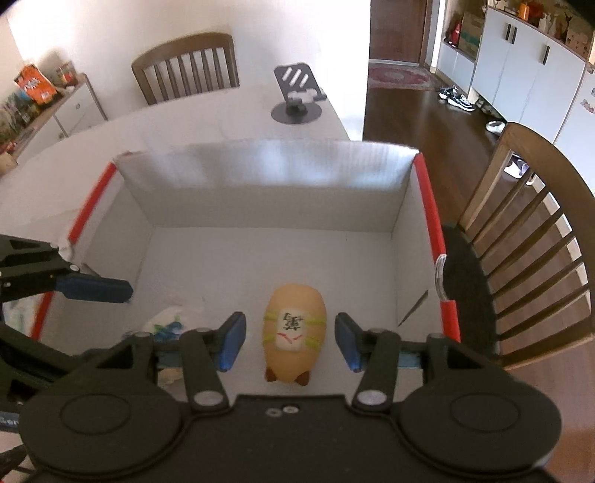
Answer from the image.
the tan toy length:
3 in
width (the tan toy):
2 in
